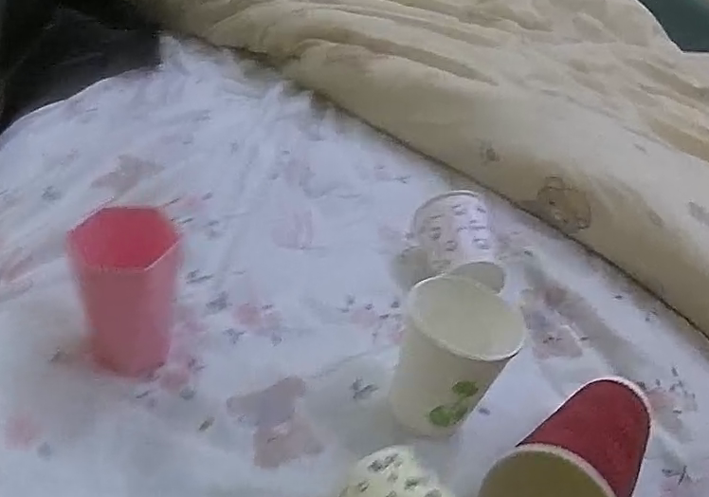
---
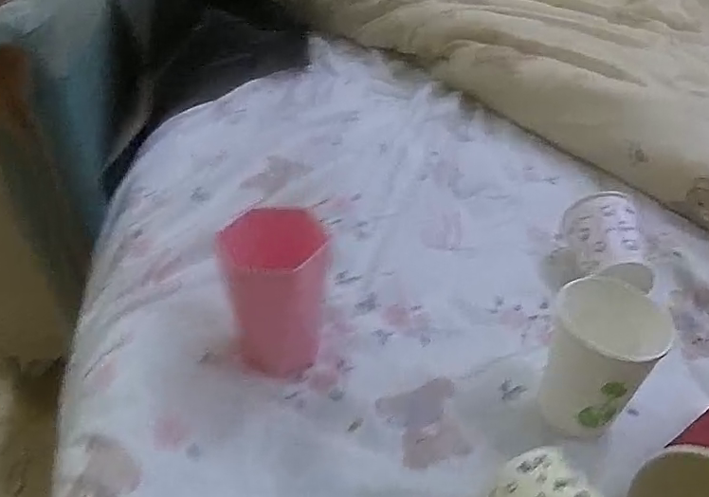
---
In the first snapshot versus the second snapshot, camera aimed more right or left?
right
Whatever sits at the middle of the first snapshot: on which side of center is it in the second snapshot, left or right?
right
